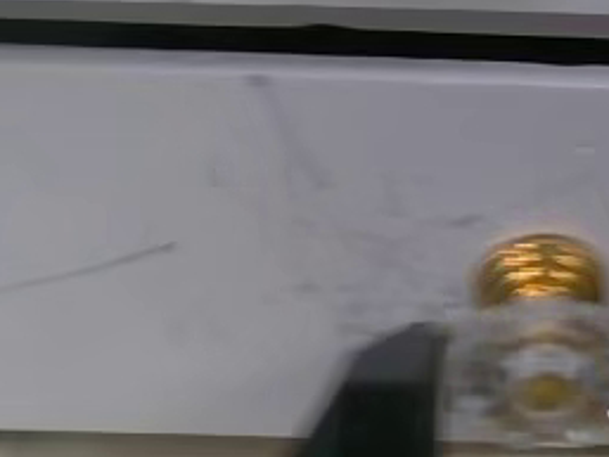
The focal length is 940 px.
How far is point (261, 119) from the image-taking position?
94 mm

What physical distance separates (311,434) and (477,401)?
0.020 metres

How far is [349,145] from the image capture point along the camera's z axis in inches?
3.73

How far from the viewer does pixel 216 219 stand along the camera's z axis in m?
0.101

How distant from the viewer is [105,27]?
0.095m

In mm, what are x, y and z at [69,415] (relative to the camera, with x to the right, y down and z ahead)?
(-29, 23, 120)

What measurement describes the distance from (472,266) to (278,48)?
0.095 ft

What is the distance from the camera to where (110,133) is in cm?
9.7

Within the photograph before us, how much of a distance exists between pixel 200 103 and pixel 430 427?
0.039 meters

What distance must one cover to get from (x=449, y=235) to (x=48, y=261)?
4.4cm

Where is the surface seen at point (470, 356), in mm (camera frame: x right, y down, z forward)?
(16, 12, 89)

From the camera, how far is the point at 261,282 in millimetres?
105

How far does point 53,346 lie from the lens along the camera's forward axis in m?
0.115

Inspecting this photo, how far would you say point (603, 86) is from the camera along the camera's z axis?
87 mm

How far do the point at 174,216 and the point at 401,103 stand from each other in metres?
0.028

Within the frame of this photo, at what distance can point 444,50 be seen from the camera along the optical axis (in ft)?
0.298

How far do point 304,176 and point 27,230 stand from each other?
3.1cm

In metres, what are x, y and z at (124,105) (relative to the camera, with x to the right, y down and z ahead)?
(-0.017, -0.012, 0.095)
